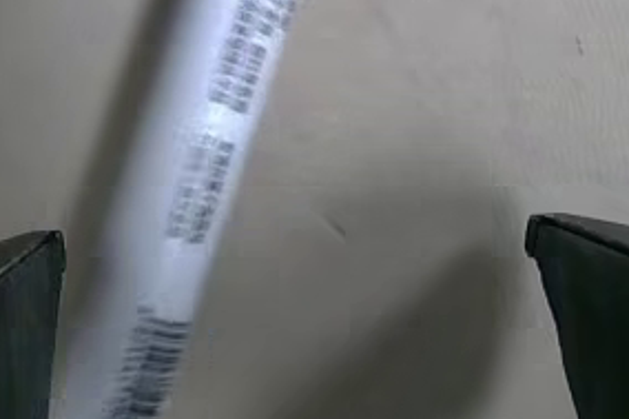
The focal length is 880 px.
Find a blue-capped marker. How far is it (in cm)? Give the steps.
Position in the image: (204, 118)
Endpoints: (139, 116), (246, 150)
Apparent size = √((246 − 139)² + (150 − 116)²) = 112 px
Real size ≈ 1.4 cm
Depth = focal length × real size ÷ apparent size = 880 × 1.4 ÷ 112 = 11.0 cm
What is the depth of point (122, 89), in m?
0.12
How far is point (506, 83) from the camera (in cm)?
11.5
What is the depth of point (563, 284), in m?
0.09
